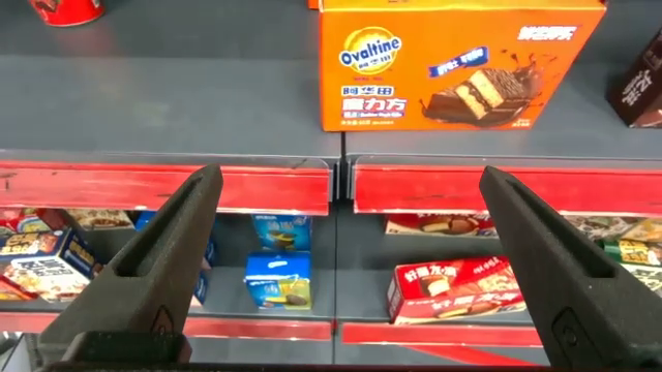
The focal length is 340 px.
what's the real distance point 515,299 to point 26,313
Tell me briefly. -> ~30.8 inches
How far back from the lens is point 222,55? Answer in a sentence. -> The camera is 13.6 inches from point 222,55.
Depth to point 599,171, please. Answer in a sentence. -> The depth is 10.0 inches.
